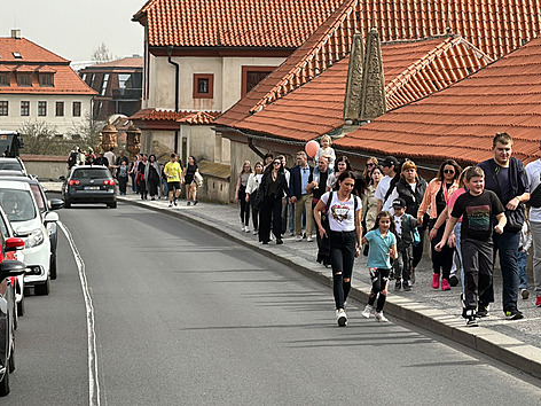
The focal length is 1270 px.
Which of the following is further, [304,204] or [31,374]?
[304,204]

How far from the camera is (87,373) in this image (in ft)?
34.9

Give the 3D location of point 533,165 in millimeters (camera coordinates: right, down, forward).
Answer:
(2857, -405, 13761)

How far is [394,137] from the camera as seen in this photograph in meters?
25.9

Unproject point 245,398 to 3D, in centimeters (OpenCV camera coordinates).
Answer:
(-18, 146, 944)

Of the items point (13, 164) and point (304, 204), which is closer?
point (304, 204)

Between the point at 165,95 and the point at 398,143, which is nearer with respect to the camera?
the point at 398,143

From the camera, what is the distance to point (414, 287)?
54.9 ft

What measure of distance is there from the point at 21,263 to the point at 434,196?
687cm

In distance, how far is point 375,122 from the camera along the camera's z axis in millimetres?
29454

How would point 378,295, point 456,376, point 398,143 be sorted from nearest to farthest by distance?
point 456,376
point 378,295
point 398,143

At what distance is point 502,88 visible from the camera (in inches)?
953

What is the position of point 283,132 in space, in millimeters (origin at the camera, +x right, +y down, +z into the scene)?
(358, -1914, 34347)

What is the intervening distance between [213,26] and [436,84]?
3126 centimetres

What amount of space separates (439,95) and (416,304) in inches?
550

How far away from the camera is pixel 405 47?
1440 inches

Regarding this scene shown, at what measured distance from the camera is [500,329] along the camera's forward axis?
12436mm

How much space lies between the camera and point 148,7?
207 ft

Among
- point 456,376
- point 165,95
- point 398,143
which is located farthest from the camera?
point 165,95

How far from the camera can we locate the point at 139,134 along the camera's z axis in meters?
72.9

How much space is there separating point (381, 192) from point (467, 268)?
16.0ft

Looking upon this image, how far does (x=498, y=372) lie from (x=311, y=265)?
969 cm

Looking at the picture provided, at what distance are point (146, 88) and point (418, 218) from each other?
51650mm
